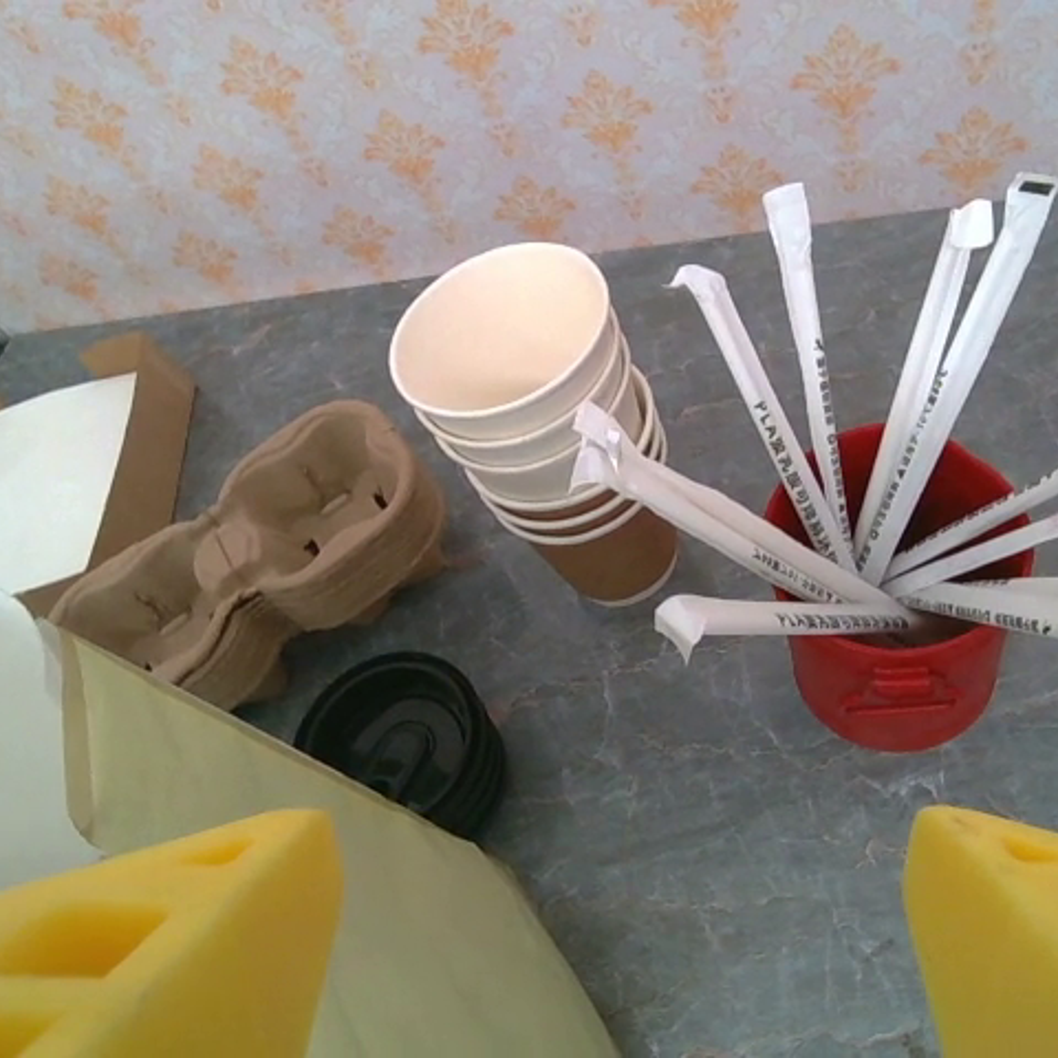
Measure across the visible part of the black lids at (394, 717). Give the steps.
Physical span ≈ 9.5 cm
Endpoints: (331, 683), (507, 779)
Apparent span = √((507 − 331)² + (779 − 683)²) = 200 px
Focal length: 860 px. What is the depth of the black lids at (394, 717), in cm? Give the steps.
Depth = focal length × physical span ÷ apparent span = 860 × 9.5 ÷ 200 = 40.9 cm
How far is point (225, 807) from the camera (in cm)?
20.4
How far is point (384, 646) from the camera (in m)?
0.485
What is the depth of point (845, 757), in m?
0.388
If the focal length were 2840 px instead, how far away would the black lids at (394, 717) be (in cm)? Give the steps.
Depth = focal length × physical span ÷ apparent span = 2840 × 9.5 ÷ 200 = 134.9 cm
